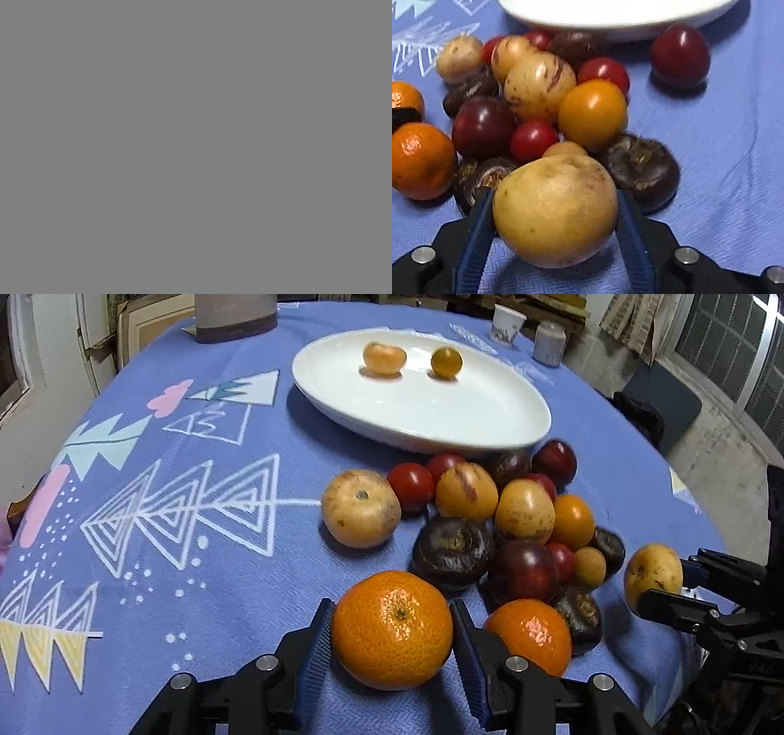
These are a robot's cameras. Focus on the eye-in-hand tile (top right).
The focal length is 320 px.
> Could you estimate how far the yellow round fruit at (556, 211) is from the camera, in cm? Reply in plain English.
The yellow round fruit at (556, 211) appears at a camera distance of 9.6 centimeters.
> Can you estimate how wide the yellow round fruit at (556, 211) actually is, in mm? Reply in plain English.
Side to side, the width of the yellow round fruit at (556, 211) is about 43 millimeters.
